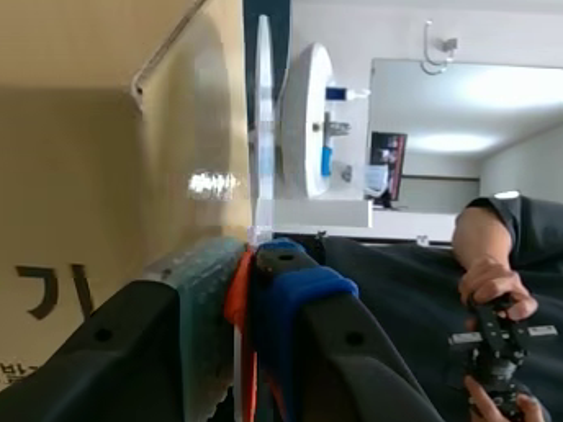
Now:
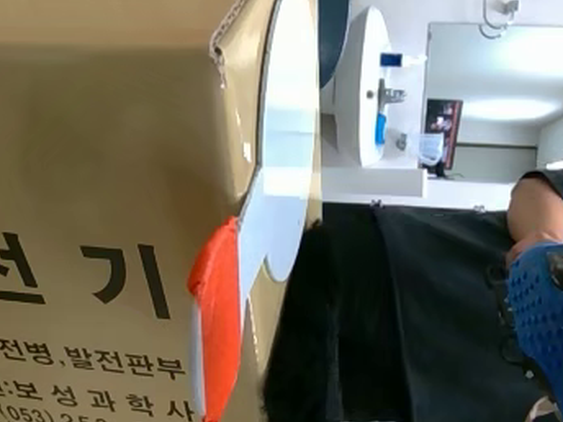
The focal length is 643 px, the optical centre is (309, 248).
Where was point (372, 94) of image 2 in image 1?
[318, 126]
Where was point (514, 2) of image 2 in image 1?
[453, 40]
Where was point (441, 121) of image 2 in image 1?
[386, 154]
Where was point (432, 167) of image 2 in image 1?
[378, 198]
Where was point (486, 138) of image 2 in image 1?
[431, 170]
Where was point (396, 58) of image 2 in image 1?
[341, 92]
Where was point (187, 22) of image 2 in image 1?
[113, 65]
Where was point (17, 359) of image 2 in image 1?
out of view
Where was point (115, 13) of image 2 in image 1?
[48, 57]
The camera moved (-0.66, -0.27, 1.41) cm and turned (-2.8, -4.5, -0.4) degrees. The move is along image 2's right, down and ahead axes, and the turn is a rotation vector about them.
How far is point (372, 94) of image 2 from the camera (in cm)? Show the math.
Match in image 1: (318, 126)
Lens distortion: small
With the camera's turn undone = (318, 126) rotated by (2.8, 4.5, 0.4) degrees = (370, 93)
Shift in x = 370 - 372 = -2 px, too small to triangulate
Depth by eye ≈ 237.6 cm
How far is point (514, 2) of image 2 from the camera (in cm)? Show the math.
Match in image 1: (453, 40)
Lens distortion: small
With the camera's turn undone = (453, 40) rotated by (2.8, 4.5, 0.4) degrees = (512, 1)
Shift in x = 512 - 514 = -2 px, too small to triangulate
Depth by eye ≈ 239.9 cm
